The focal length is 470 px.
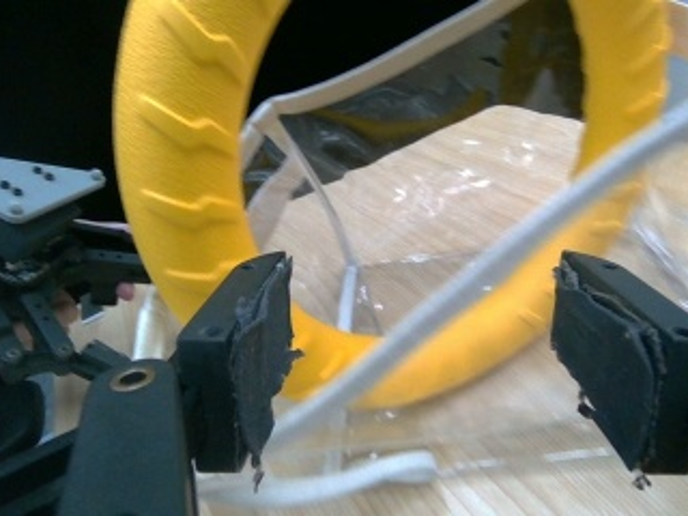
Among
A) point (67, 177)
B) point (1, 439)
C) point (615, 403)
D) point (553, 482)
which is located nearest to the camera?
point (615, 403)

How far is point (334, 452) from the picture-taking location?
0.893 feet

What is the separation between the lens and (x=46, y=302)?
0.29 metres

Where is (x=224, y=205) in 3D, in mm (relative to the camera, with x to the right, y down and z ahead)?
(-40, -18, 162)

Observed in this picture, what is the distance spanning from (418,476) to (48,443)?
0.27 m

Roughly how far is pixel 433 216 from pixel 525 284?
185 mm

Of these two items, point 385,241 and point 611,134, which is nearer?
point 611,134

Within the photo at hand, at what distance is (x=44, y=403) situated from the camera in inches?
16.09

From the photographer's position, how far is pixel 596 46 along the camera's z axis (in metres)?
0.21

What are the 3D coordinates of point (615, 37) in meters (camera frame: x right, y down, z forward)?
(0.125, -0.101, 0.204)

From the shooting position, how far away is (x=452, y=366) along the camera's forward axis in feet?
0.86

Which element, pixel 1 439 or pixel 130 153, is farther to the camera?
pixel 1 439

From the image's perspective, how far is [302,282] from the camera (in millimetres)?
422

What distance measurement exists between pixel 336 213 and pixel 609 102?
31.1cm

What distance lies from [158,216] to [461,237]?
0.30 metres

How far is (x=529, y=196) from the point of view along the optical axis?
43.0 cm

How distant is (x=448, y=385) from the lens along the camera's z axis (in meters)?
0.27
